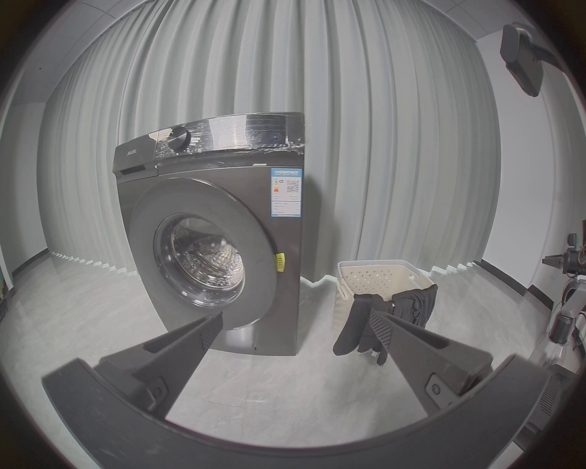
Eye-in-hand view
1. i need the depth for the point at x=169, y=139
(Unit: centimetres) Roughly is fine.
28 centimetres.
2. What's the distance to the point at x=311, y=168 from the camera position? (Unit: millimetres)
849 millimetres.
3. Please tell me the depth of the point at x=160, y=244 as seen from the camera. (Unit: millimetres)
399 millimetres.
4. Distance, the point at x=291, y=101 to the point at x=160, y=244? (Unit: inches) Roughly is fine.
34 inches.
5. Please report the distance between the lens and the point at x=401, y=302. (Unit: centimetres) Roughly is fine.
45 centimetres.
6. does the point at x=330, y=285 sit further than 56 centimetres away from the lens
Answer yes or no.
Yes.
